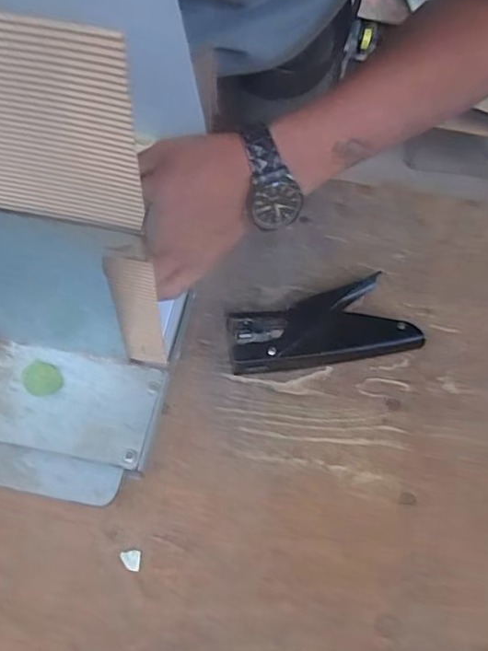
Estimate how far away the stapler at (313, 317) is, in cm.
46.3
